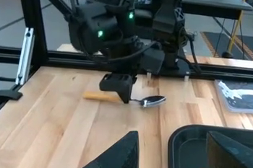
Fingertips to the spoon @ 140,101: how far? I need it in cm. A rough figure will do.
43 centimetres.

